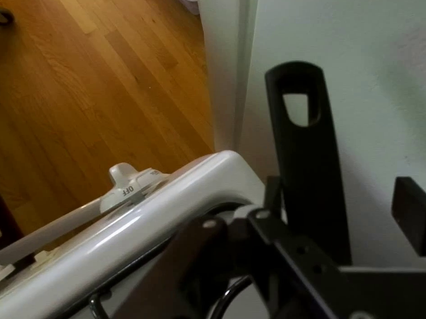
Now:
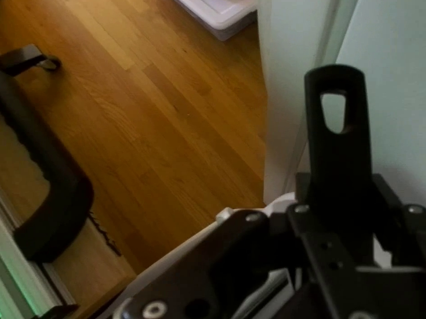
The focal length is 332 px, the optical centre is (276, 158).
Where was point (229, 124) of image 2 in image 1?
[193, 102]
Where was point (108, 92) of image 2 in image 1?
[63, 55]
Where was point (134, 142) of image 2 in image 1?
[87, 110]
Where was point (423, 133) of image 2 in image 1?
[345, 83]
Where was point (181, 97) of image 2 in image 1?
[143, 68]
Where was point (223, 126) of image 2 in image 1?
[185, 104]
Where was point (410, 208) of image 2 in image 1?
on the gripper
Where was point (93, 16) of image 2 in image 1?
out of view
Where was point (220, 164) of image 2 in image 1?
[178, 142]
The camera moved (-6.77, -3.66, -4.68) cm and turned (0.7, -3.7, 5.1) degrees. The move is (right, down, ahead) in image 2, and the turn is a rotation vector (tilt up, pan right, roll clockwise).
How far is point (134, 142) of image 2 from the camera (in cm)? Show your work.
In image 1: (87, 110)
Lens distortion: small
Corrected for the turn = (87, 110) rotated by (-0.7, 3.7, -5.1) degrees = (111, 131)
Shift in x = 111 - 134 = -23 px
Pixels from centre = 111 - 276 = -165 px
Depth = (focal length · move right - pixels from centre · move ahead) / shift = (332 · (-6.77) - (-165) · (-4.68)) / (-23) = (-2247.64 - 772.2) / (-23) = -3019.84 / (-23) = 131.3 cm
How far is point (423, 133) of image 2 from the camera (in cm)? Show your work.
In image 1: (345, 83)
Lens distortion: small
Corrected for the turn = (345, 83) rotated by (-0.7, 3.7, -5.1) degrees = (361, 79)
Shift in x = 361 - 423 = -62 px
Pixels from centre = 361 - 276 = 85 px
Depth = (focal length · move right - pixels from centre · move ahead) / shift = (332 · (-6.77) - 85 · (-4.68)) / (-62) = (-2247.64 - (-397.8)) / (-62) = -1849.84 / (-62) = 29.8 cm
